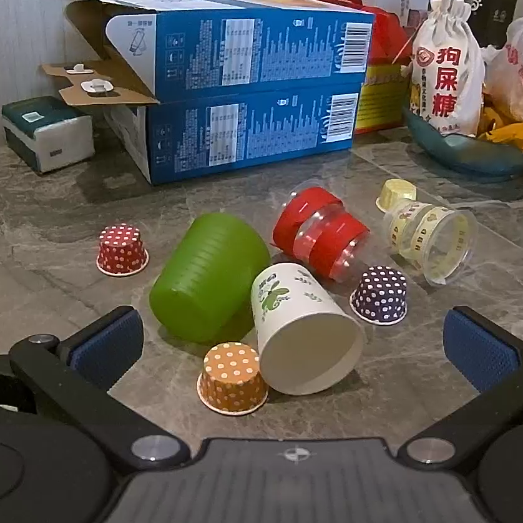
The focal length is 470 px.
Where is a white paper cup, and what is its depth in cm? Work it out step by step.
Position in the image: (302, 326)
Endpoints: (259, 365), (332, 297)
Span in pixels = sqrt((332 - 259)**2 + (365 - 297)**2) = 100 px
Physical span ~ 6.5 cm
Depth = focal length * physical span / span in pixels = 470 * 6.5 / 100 = 30.6 cm
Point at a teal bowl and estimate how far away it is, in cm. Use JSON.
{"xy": [474, 154], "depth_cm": 58.9}
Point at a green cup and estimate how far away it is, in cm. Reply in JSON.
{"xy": [208, 276], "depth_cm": 32.6}
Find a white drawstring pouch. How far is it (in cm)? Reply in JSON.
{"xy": [449, 73], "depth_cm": 58.5}
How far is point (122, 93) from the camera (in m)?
0.487
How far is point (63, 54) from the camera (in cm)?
62.8
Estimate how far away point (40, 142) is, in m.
0.522
